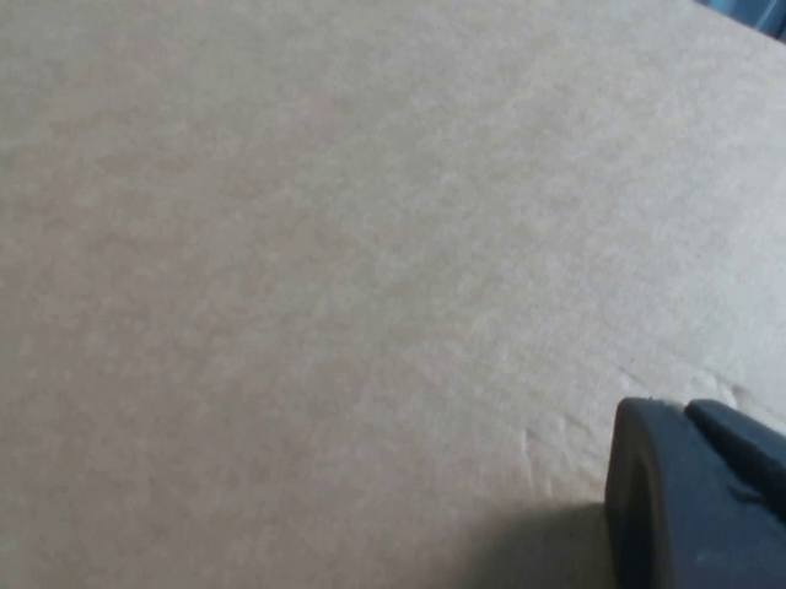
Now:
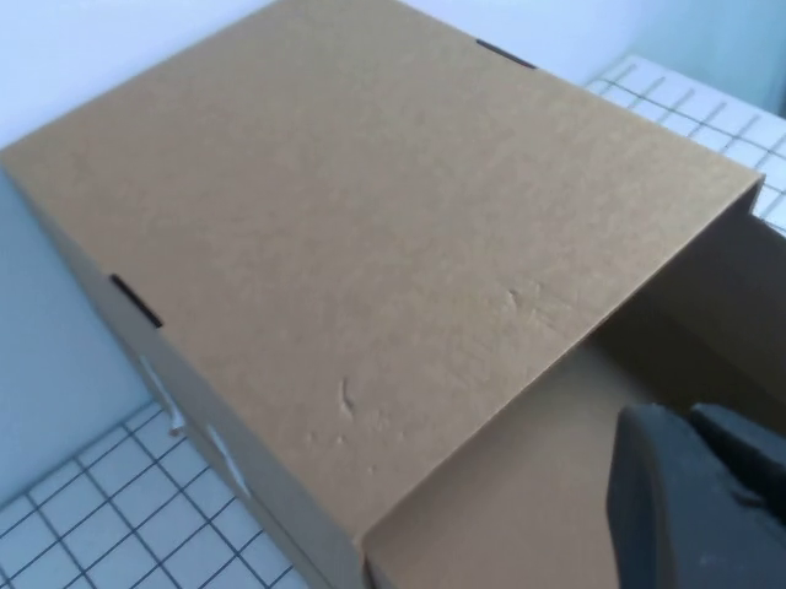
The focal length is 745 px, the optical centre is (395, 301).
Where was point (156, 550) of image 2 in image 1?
out of view
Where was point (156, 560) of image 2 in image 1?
out of view
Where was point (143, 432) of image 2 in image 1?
out of view
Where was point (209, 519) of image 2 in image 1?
out of view
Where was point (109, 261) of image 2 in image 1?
out of view
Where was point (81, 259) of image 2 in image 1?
out of view
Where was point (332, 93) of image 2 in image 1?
out of view
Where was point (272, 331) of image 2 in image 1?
out of view
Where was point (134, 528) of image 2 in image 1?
out of view
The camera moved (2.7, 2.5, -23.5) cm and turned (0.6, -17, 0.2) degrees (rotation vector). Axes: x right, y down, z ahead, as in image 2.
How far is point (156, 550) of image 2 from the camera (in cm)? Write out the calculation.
In image 1: out of view, so can't triangulate
Depth ≈ 61.9 cm
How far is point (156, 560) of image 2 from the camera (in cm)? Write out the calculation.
In image 1: out of view, so can't triangulate
Depth ≈ 61.4 cm
